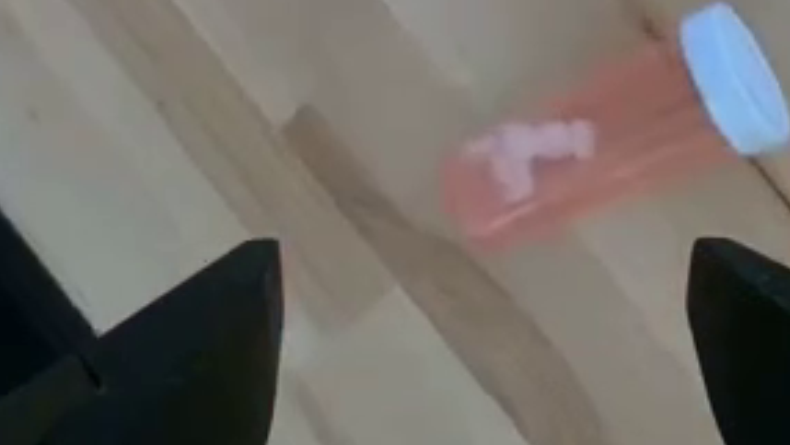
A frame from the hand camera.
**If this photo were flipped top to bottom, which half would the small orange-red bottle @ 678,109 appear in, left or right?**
right

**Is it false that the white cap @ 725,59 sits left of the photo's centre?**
yes

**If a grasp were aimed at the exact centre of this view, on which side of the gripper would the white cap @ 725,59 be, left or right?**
right

